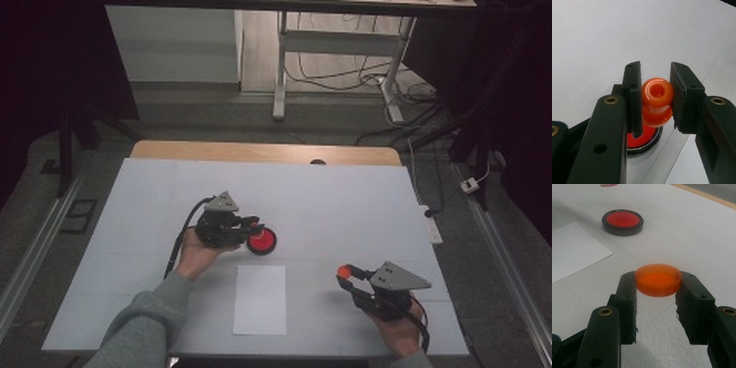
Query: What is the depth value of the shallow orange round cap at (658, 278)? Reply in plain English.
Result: Looks like 3.4 inches.
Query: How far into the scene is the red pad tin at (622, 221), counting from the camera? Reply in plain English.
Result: About 10.6 inches from the camera.
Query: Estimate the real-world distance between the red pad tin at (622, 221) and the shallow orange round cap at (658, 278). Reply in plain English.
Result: 8.3 inches
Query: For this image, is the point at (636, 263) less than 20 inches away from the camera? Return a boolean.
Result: True
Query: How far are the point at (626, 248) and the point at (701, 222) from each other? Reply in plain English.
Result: 6.6 inches or so.
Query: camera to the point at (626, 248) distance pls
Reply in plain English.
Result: Roughly 9.5 inches from the viewpoint.
